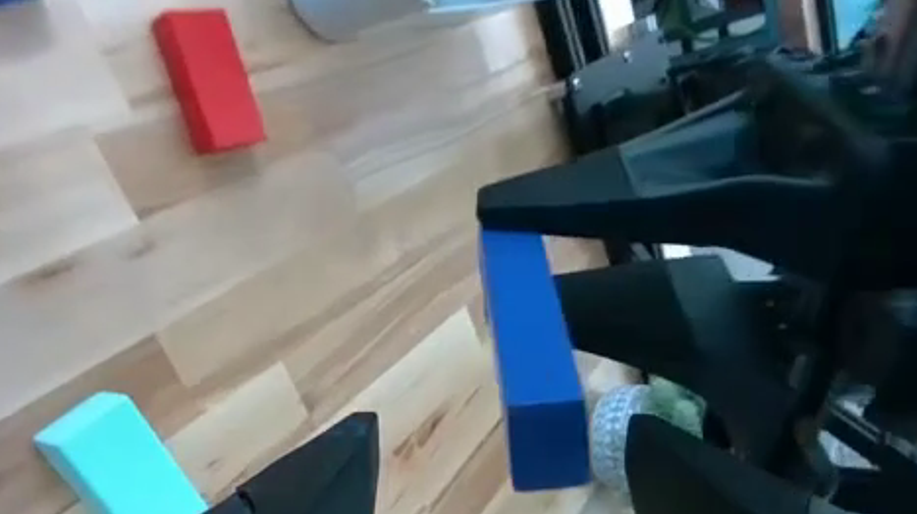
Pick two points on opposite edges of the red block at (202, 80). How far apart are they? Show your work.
Physical size ≈ 3.2 cm
Edge pixels: (175, 90), (242, 66)
Size in the image = sqrt((242 - 175)^2 + (90 - 66)^2) = 71 px
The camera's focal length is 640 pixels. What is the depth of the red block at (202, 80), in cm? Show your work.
Distance = focal length * physical size / size in the image = 640 * 3.2 / 71 = 28.8 cm
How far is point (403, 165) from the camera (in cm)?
39.7
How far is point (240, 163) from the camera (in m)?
0.313
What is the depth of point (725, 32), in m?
2.528
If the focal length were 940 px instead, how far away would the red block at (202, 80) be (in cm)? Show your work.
Distance = focal length * physical size / size in the image = 940 * 3.2 / 71 = 42.4 cm
